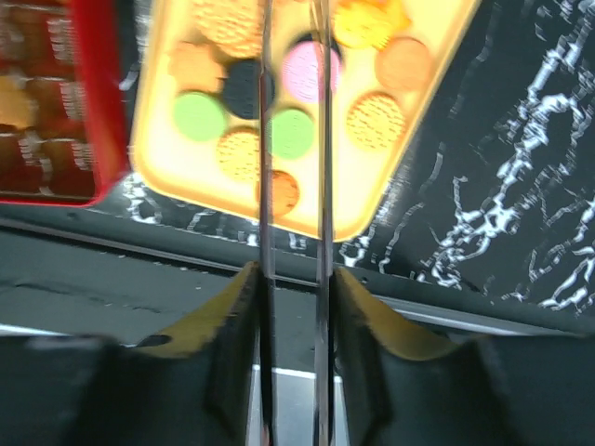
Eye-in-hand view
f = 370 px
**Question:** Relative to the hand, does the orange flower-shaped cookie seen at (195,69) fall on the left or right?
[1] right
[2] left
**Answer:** [2]

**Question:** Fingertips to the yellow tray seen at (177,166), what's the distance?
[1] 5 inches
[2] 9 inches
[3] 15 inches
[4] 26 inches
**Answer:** [2]

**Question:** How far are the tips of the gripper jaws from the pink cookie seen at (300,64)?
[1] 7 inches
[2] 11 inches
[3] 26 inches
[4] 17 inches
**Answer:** [1]

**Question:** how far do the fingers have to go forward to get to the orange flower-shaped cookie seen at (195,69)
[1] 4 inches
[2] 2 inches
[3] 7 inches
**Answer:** [3]

